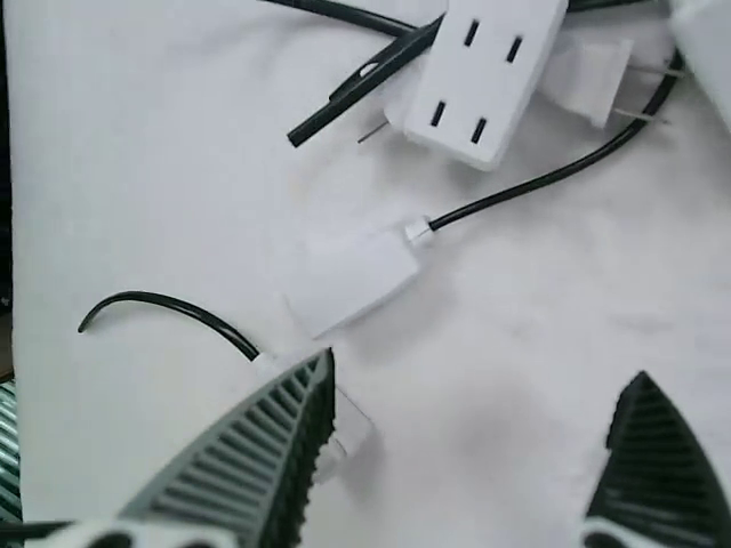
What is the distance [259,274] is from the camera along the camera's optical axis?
21.9cm

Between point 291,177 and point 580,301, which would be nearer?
point 580,301

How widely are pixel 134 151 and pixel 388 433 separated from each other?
0.166m

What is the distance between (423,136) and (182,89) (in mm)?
121

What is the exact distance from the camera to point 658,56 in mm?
146

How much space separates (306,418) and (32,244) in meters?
0.242

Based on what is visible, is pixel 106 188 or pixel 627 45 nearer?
pixel 627 45

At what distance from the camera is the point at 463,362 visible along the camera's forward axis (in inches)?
7.54

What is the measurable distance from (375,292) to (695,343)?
10.1 cm

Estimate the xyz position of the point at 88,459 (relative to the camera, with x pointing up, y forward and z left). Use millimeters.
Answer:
(-107, 298, 159)

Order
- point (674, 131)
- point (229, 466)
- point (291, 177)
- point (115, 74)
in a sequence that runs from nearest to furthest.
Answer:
point (229, 466)
point (674, 131)
point (291, 177)
point (115, 74)

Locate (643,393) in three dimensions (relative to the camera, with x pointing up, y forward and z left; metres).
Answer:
(-0.024, 0.106, -0.057)

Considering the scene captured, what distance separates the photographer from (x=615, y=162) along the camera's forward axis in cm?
15.7

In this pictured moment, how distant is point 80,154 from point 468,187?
0.185m

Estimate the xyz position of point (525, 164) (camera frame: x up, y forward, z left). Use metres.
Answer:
(0.035, 0.167, -0.052)

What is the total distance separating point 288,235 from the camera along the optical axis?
209 mm

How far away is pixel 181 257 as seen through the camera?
234mm

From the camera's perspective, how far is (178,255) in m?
0.235

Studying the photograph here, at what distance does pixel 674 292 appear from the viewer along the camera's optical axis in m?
0.159

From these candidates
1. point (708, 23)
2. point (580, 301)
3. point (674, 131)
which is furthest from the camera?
point (580, 301)

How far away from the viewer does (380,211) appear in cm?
19.1

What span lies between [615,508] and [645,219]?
10.4 cm

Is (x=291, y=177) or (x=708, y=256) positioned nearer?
(x=708, y=256)
